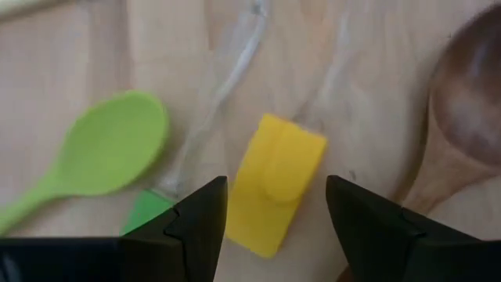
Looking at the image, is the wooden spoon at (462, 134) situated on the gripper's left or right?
Right, as far as I can tell.

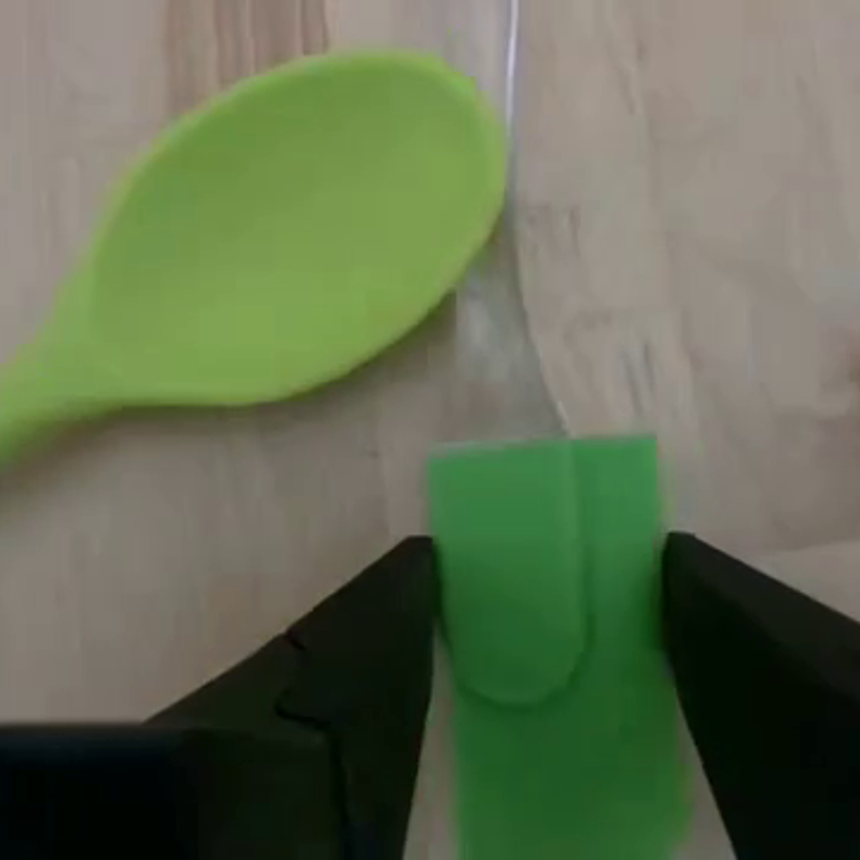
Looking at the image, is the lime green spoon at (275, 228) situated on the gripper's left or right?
Left, as far as I can tell.

